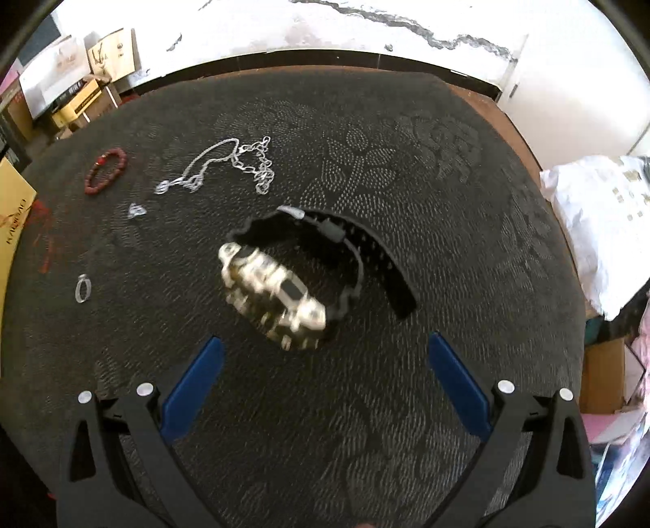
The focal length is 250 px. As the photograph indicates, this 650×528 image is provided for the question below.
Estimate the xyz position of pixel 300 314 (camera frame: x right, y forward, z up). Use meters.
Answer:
(-0.009, 0.087, -0.017)

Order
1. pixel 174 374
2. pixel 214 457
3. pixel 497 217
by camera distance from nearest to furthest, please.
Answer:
pixel 174 374
pixel 214 457
pixel 497 217

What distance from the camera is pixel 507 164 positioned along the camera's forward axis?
0.602 ft

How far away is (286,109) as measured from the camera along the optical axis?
195 mm

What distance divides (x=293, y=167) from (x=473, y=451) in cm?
22.0

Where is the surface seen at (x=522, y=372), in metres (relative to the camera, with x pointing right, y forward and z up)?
(0.127, 0.113, -0.069)

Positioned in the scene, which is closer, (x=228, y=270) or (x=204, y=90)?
(x=228, y=270)

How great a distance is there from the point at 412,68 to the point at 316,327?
1573 mm

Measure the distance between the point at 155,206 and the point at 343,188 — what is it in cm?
14.0

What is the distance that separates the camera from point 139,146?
0.597 ft

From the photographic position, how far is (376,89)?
21.6 centimetres

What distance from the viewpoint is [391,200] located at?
156 mm

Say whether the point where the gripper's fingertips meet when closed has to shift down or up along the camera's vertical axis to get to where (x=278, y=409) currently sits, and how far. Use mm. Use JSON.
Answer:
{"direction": "down", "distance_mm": 35}

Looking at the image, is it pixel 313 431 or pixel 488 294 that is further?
pixel 488 294

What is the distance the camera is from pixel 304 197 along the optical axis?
0.509 feet

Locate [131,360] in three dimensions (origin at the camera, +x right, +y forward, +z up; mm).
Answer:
(-121, 111, -58)

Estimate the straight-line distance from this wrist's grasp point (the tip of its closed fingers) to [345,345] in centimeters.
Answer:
1.2

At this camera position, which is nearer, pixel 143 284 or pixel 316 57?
pixel 143 284

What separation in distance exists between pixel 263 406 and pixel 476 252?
0.158m

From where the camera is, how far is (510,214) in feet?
0.521

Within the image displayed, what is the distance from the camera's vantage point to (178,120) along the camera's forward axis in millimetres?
194

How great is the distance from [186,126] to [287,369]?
236mm

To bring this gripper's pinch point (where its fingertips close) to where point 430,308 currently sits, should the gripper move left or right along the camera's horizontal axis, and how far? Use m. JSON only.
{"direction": "right", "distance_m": 0.057}

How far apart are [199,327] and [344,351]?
8.0cm

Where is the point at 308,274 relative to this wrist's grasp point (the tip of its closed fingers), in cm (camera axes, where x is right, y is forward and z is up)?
(-1.1, 0.6, 3.2)

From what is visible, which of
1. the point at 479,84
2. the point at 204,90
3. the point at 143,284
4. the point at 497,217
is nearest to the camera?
the point at 143,284

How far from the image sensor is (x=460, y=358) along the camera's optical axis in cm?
8.3
